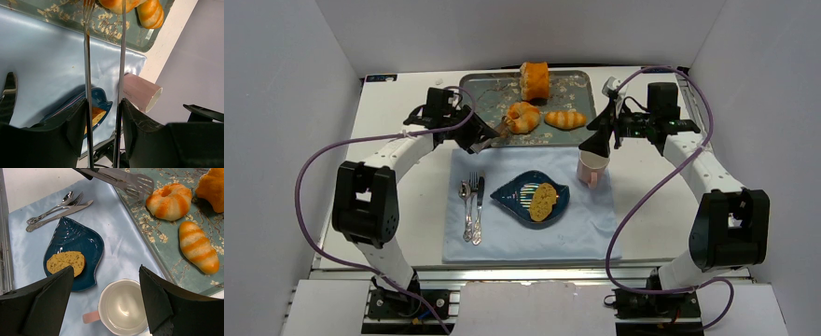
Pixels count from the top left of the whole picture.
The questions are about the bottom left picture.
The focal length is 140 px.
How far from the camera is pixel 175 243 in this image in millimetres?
333

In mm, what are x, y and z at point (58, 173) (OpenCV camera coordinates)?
(-198, -294, 498)

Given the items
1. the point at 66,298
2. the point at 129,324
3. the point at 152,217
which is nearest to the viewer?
the point at 66,298

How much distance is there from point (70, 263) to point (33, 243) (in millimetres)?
168

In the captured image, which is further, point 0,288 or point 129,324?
point 0,288

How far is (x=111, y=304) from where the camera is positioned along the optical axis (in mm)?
228

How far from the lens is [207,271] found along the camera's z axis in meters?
0.284

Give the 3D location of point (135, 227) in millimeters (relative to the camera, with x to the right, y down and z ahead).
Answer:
(62, -71, 365)

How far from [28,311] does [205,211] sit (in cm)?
41.8

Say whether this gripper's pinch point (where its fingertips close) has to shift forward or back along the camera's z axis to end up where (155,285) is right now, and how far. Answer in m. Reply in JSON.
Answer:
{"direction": "back", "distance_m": 0.052}

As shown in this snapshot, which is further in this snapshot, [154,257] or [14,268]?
[14,268]

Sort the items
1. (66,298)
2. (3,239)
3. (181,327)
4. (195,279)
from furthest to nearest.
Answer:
(3,239) → (195,279) → (66,298) → (181,327)

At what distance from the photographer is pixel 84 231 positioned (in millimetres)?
364

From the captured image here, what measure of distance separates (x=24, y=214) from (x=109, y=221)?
28.7 centimetres

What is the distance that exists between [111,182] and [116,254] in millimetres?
177

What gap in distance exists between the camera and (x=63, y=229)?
37.8 centimetres

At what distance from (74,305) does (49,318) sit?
0.822 ft

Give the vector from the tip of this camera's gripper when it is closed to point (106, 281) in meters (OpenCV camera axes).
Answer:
(-0.009, 0.050, 0.184)

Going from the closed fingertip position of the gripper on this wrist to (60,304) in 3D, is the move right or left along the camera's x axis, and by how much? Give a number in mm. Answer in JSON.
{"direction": "left", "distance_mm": 35}

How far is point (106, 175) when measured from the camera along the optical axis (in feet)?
1.012

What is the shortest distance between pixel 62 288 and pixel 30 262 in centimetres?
33.1

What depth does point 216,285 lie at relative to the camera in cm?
28.8

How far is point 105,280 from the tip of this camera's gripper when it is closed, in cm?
19.2

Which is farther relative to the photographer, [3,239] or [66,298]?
[3,239]

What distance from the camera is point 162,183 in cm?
39.8

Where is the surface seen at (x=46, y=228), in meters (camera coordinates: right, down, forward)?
(-0.200, -0.078, 0.417)

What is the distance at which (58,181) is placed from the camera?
0.483m
